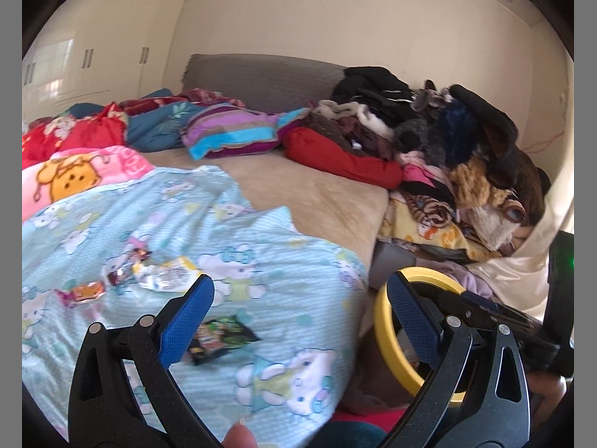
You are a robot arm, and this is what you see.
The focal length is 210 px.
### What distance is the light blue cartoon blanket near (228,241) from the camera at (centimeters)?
32.1 cm.

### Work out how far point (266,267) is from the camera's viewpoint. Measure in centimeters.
Point (266,267) sits about 30.3 cm away.

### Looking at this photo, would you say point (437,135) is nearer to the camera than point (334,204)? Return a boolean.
False

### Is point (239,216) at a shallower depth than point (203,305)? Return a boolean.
False

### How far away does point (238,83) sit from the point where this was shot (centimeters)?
Depth: 143.9 cm.

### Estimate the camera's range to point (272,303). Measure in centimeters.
Looks like 25.7 cm.

